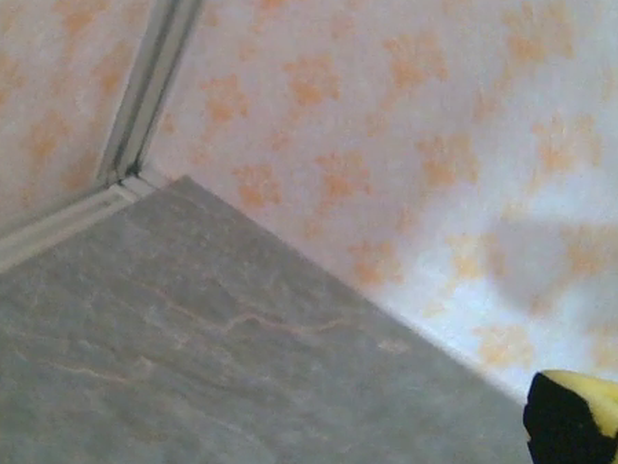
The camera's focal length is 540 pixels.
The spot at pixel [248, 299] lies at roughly 47.1 cm from the camera.
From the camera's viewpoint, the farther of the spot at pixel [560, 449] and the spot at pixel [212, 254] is the spot at pixel [212, 254].
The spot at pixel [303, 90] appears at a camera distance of 51.4 cm.
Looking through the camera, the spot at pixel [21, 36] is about 35.7 cm away.
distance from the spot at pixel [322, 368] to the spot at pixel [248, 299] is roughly 8.5 cm
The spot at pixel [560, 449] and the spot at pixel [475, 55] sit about 42.3 cm from each other.
